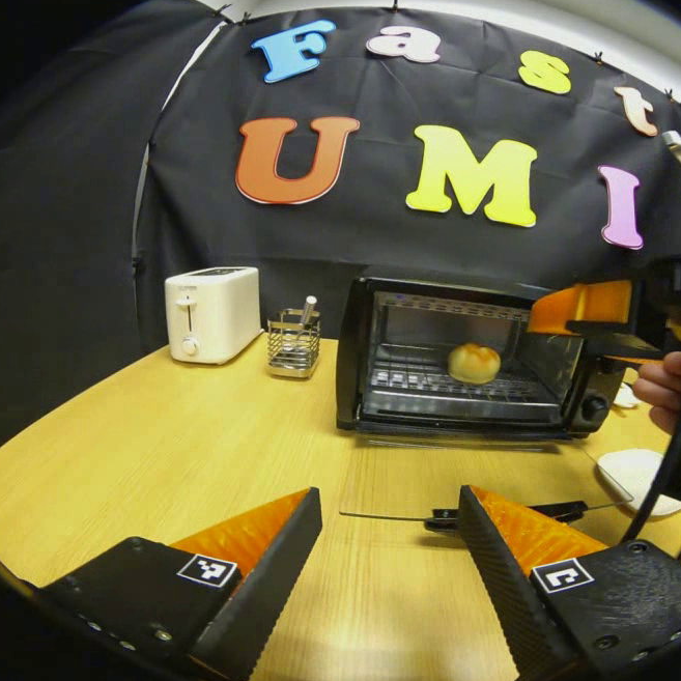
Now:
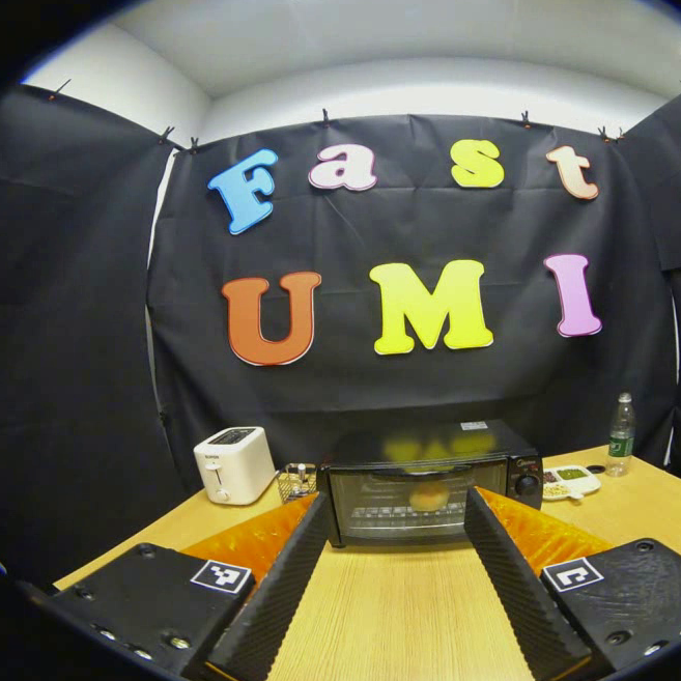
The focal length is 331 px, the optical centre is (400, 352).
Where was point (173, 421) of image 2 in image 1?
[147, 267]
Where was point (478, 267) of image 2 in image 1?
[531, 153]
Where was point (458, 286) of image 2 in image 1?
[508, 163]
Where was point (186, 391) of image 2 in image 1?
[169, 230]
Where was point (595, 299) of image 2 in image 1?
[640, 218]
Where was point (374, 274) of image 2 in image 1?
[420, 131]
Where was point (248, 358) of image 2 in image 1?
[254, 195]
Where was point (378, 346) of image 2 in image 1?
[411, 199]
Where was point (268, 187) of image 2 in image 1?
[319, 47]
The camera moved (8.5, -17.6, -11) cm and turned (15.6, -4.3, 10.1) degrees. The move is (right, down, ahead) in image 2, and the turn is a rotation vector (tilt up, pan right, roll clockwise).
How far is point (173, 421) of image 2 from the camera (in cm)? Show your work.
Match in image 1: (147, 267)
Lens distortion: too large to triangulate
Depth ≈ 81.4 cm
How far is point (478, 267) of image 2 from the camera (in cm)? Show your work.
Match in image 1: (531, 153)
Lens distortion: too large to triangulate
Depth ≈ 89.5 cm
